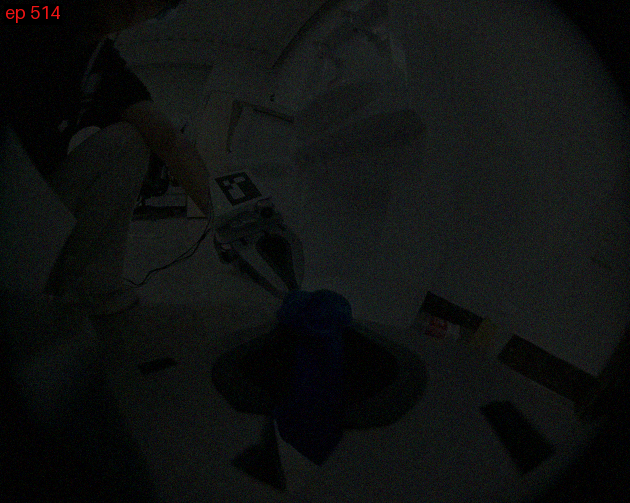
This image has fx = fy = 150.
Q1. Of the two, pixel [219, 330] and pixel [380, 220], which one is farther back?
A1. pixel [380, 220]

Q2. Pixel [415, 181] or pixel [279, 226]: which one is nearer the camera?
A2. pixel [415, 181]

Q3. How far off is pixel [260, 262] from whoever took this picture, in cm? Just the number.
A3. 17.6

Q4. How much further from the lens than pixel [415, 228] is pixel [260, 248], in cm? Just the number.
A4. 4.4

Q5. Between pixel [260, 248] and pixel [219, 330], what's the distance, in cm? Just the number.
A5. 24.8

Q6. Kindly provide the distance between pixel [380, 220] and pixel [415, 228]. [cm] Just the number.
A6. 22.5

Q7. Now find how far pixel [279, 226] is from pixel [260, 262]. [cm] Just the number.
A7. 7.1

